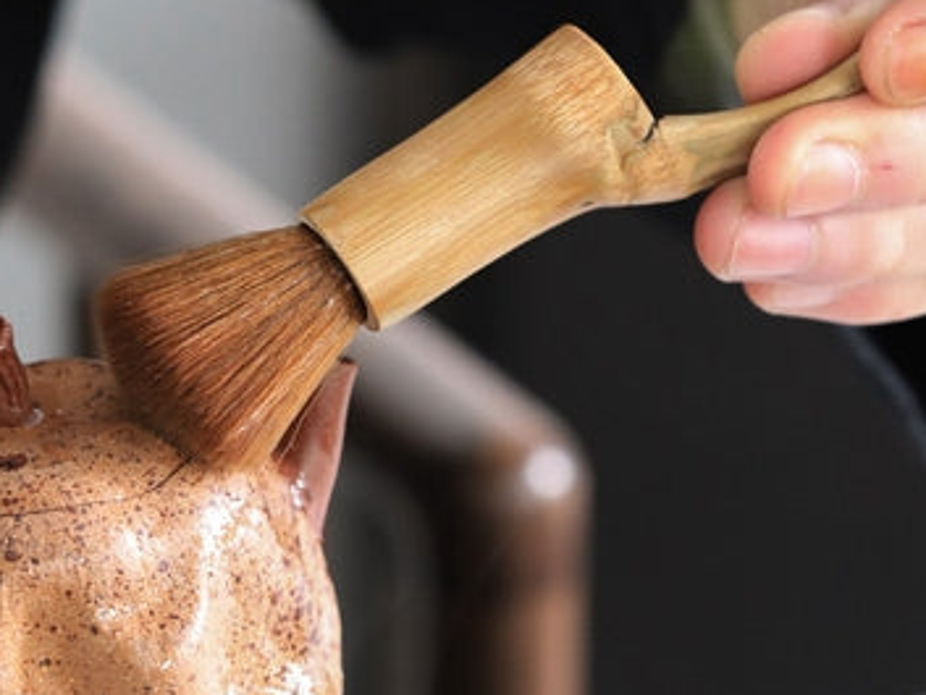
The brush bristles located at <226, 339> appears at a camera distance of 623 mm.
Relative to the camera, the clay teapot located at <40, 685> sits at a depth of 629 mm.
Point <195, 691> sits 634 mm from the camera.
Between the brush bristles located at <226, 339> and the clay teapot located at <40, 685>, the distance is 53 mm.
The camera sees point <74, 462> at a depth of 636 mm.
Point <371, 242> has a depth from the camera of 614 mm.
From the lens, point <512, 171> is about 614 mm away.
